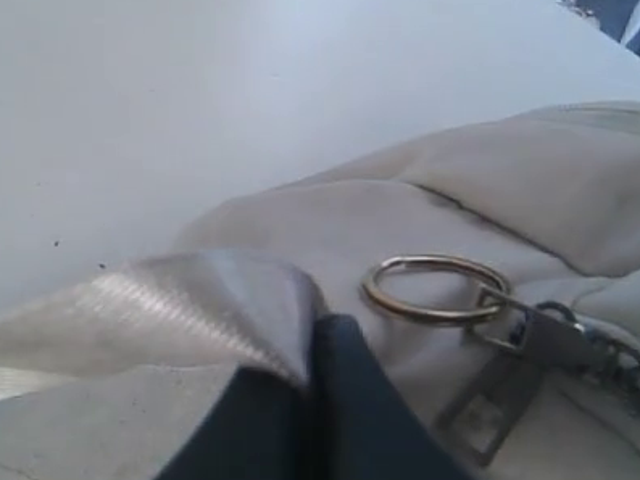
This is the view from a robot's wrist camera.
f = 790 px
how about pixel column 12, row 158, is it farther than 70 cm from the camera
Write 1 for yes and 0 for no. 0
